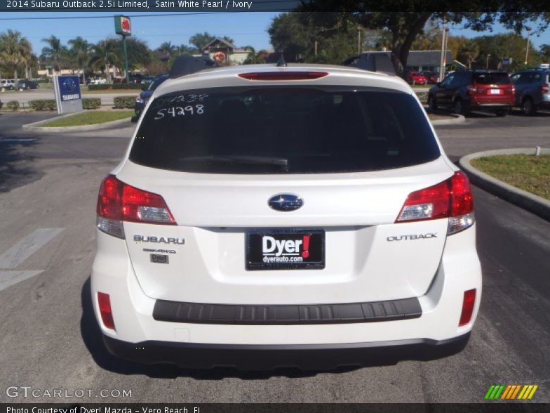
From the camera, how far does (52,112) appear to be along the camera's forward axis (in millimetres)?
28196

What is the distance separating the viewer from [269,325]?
2.57 meters

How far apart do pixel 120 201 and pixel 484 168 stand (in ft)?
26.7

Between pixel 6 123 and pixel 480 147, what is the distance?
62.3 ft

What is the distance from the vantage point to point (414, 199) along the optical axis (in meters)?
2.57

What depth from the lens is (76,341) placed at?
375 centimetres

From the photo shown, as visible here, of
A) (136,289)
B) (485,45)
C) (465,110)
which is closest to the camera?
(136,289)

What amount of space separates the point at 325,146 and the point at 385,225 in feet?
1.82

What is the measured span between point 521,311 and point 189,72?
319 cm

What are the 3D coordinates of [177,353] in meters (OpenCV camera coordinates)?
(-0.50, 0.75, 2.63)

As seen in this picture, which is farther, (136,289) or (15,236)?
(15,236)

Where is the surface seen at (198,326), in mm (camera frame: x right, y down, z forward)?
(-378, 594, 2576)

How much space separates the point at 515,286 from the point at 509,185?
380 cm

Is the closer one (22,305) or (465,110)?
(22,305)

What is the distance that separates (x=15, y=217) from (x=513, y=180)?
7.59 meters

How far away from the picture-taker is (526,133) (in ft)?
51.8

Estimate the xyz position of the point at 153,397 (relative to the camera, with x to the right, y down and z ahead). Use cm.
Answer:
(-72, 114, 308)

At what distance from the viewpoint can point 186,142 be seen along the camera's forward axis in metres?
2.81

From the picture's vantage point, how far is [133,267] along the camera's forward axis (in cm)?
268

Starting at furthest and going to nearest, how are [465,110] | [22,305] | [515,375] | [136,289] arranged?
[465,110]
[22,305]
[515,375]
[136,289]

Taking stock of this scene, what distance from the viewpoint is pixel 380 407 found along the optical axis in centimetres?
299

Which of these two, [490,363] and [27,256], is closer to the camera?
[490,363]

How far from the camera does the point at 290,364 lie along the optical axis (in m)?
2.63
